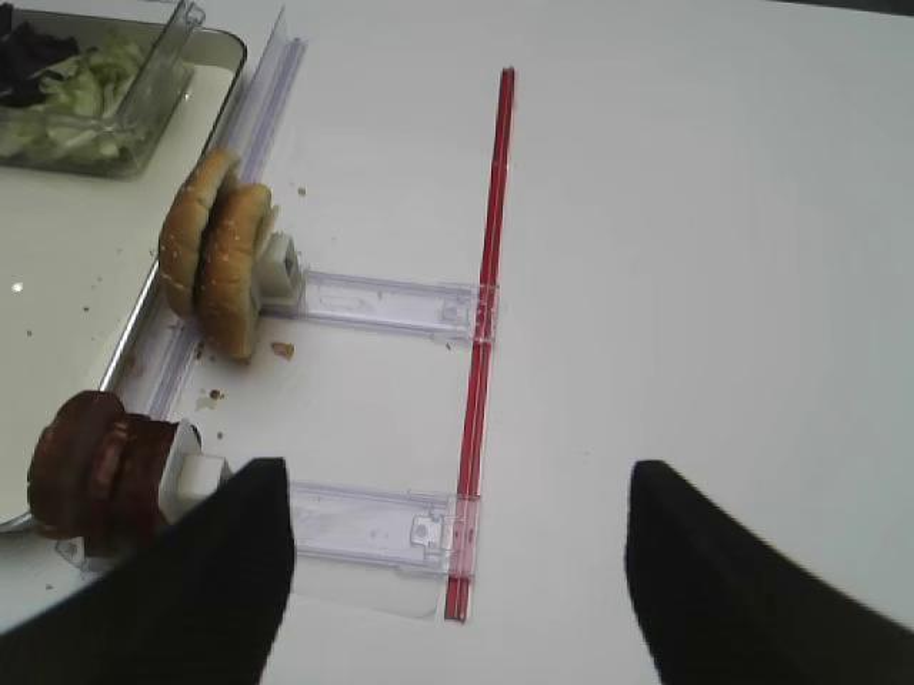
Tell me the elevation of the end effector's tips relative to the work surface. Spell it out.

twenty-two centimetres

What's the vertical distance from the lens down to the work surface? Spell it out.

thirty-four centimetres

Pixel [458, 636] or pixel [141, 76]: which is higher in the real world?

pixel [141, 76]

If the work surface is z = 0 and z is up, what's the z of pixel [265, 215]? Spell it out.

six centimetres

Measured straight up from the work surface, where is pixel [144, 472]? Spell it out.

six centimetres

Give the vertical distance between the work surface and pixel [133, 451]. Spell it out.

six centimetres

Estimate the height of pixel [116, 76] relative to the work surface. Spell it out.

three centimetres

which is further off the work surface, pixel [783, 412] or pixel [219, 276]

pixel [219, 276]

